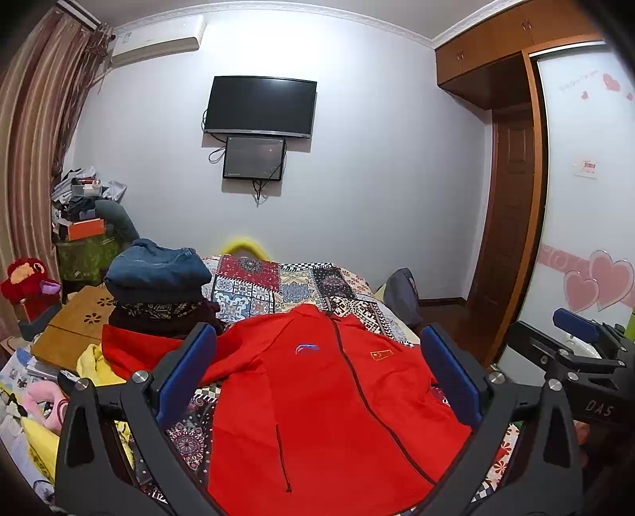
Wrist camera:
depth at the surface at (345,123)	1.5 metres
the patchwork bedspread at (278,286)/the surface at (507,255) closer to camera	the patchwork bedspread at (278,286)
nearer the camera, the surface at (399,210) or the surface at (340,76)	the surface at (340,76)
closest to lens, the surface at (424,169) or the surface at (303,275)	the surface at (303,275)
